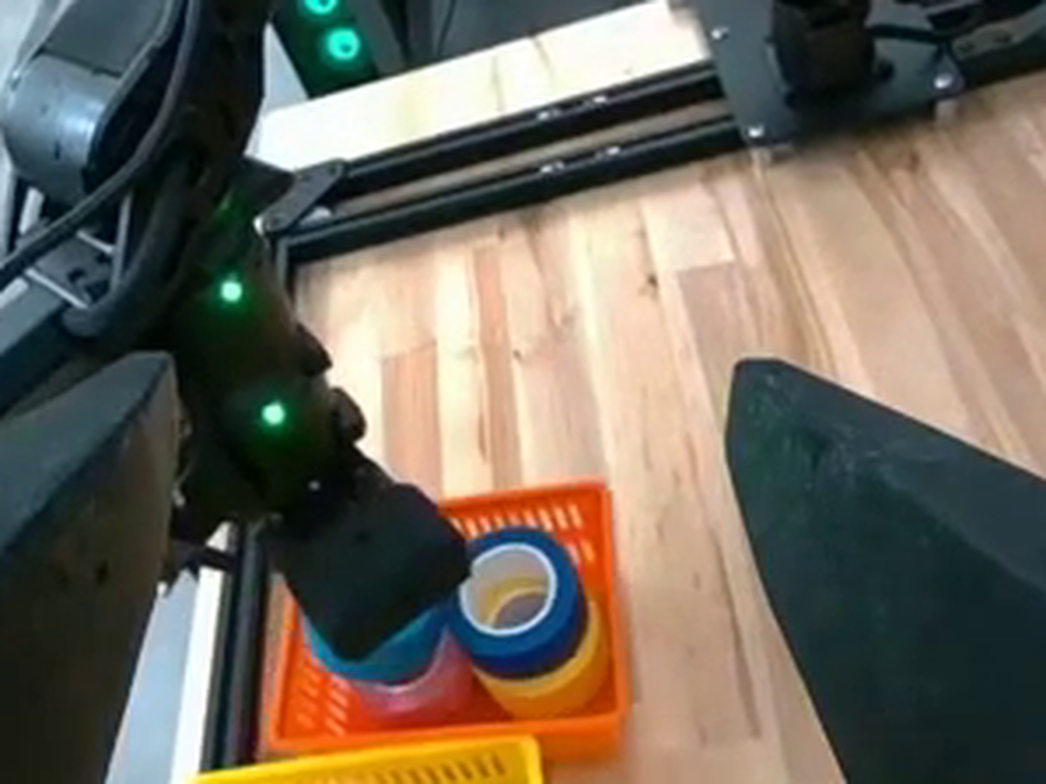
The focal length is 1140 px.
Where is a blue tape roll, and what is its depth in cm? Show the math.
Location: (519, 558)
Endpoints: (519, 530), (519, 677)
Size in pixels = 677 - 530 = 147 px
Physical size: about 6.4 cm
Distance = focal length * physical size / size in pixels = 1140 * 6.4 / 147 = 49.6 cm
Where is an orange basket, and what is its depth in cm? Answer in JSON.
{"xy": [320, 719], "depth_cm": 52.2}
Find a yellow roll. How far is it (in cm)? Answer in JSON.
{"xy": [557, 694], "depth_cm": 47.0}
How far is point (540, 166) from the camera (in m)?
0.751
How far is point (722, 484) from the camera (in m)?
0.556
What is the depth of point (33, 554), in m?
0.071
